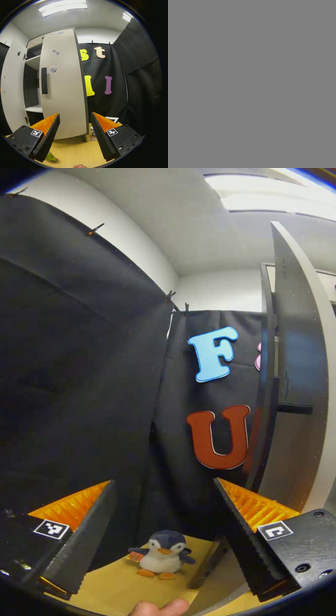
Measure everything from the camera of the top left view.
Q1. the depth at the surface at 90,94?
Options: 855 millimeters | 408 millimeters
A1. 855 millimeters

Q2. The surface at 70,56 farther than the surface at 51,88 by?
Options: 113 millimeters | 52 millimeters
A2. 52 millimeters

Q3. What is the depth value of the surface at 75,68?
Options: 233 millimeters | 363 millimeters
A3. 363 millimeters

Q4. Tell me which of the surface at 65,72 and the surface at 97,116 sits nearer to the lens.
Options: the surface at 97,116 | the surface at 65,72
A4. the surface at 97,116

